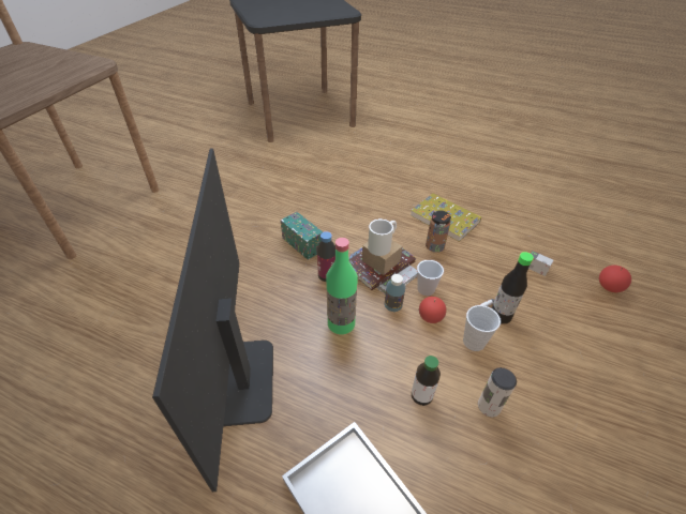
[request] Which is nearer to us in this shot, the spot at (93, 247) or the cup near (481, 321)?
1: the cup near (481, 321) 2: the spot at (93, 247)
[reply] 1: the cup near (481, 321)
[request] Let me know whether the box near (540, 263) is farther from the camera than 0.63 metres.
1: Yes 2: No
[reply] 1: Yes
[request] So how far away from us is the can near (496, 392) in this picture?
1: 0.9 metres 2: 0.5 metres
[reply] 1: 0.9 metres
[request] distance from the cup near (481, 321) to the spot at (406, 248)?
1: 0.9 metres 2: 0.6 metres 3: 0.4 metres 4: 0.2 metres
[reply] 3: 0.4 metres
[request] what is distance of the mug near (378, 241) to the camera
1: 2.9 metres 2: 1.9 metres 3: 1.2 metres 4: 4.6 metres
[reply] 3: 1.2 metres
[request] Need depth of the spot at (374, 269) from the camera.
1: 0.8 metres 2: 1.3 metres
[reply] 2: 1.3 metres
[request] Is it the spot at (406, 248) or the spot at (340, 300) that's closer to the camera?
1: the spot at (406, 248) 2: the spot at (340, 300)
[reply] 2: the spot at (340, 300)
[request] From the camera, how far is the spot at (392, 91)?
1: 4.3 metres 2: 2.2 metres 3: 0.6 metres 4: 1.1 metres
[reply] 2: 2.2 metres
